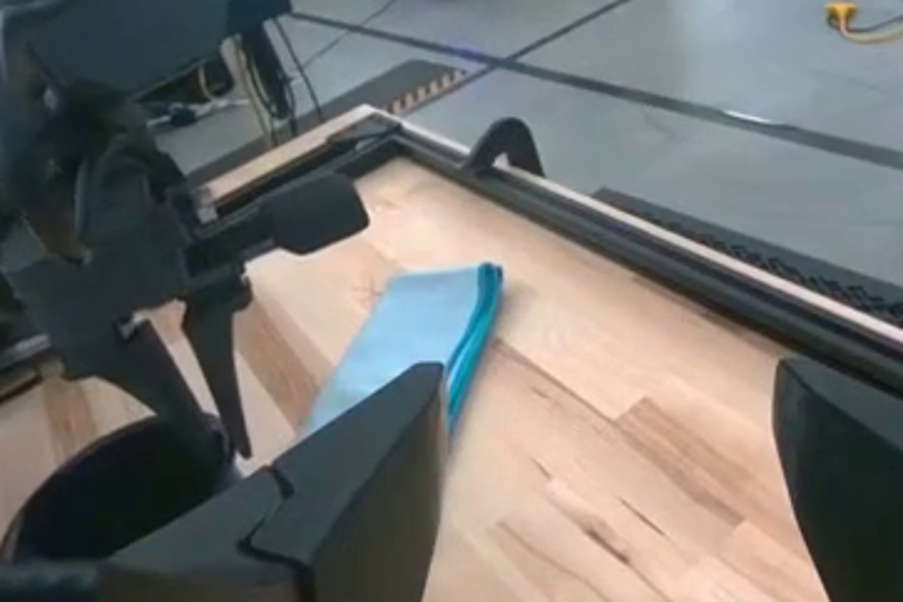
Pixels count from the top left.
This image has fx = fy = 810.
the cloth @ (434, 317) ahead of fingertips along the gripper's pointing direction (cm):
38.2
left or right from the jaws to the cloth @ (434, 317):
left
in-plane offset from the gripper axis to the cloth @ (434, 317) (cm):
7.5 to the left, 16.9 down
